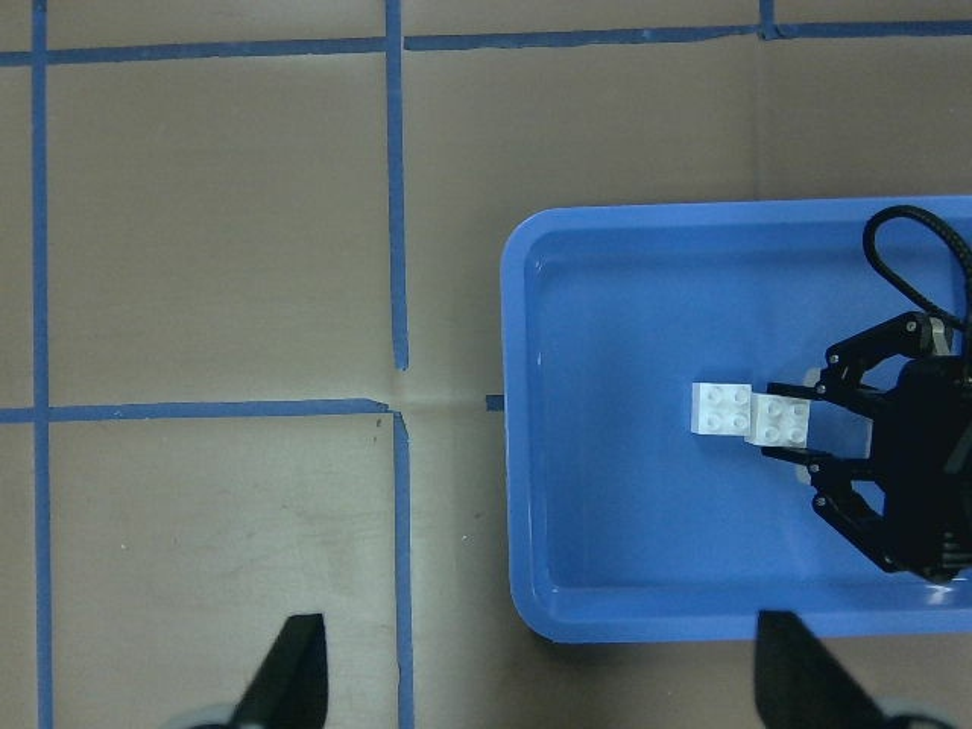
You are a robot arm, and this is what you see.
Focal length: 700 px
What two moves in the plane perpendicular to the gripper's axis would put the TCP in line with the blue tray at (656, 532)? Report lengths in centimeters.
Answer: The alignment correction needed for the blue tray at (656, 532) in gripper coordinates is 9.3 cm right and 8.3 cm down.
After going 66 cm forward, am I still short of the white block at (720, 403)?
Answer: no
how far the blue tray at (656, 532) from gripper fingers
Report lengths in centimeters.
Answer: The blue tray at (656, 532) sits 31.6 cm from the gripper's fingertips.
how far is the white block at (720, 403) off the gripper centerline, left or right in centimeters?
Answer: Relative to the jaws, the side-to-side position of the white block at (720, 403) is 12.9 cm right.
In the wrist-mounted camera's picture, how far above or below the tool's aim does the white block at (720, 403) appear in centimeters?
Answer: The TCP, moving up or down in the tool frame to center on the white block at (720, 403), needs to go 0.3 cm up.
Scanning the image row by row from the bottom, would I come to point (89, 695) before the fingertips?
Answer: Yes.
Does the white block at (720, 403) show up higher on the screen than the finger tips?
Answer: Yes.
